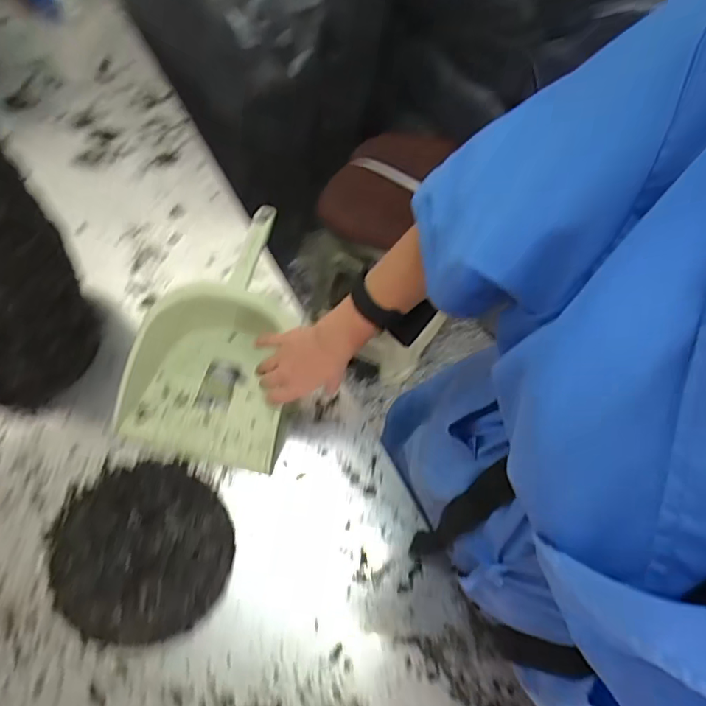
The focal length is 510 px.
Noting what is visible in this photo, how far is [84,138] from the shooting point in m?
0.916

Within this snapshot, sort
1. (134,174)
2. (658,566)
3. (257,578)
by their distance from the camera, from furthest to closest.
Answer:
(134,174) → (257,578) → (658,566)

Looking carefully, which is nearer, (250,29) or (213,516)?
(213,516)

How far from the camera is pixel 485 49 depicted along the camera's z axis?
1025 mm

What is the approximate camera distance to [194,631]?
0.591 meters

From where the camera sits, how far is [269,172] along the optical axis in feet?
4.397

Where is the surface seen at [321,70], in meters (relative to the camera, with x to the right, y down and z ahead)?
(-0.072, -0.646, 1.170)

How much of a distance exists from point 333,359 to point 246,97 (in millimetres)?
862

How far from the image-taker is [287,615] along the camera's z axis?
606 mm

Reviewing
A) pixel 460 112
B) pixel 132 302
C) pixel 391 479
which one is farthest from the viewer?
pixel 460 112

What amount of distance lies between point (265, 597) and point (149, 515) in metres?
0.172

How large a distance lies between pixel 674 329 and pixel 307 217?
4.494ft

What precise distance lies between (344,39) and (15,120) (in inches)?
26.36

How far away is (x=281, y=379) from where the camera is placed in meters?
0.612

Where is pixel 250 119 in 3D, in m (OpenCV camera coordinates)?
(-0.241, -0.548, 1.197)

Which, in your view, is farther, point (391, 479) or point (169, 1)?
point (169, 1)

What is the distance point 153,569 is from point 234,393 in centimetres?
24.3

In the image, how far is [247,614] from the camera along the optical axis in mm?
604

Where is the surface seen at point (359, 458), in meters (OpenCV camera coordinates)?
(0.008, 0.143, 0.692)

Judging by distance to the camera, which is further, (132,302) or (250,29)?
(250,29)

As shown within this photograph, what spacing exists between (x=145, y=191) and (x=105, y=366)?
0.323m

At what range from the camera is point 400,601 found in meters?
0.617

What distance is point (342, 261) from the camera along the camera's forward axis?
116.6 cm
